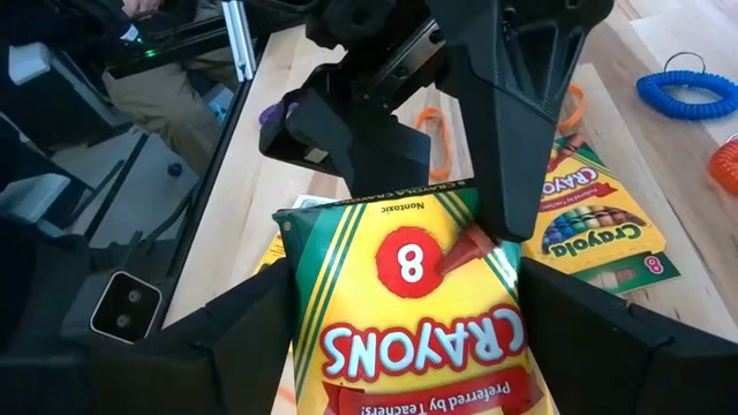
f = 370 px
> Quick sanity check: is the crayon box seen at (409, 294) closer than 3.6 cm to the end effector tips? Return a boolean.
True
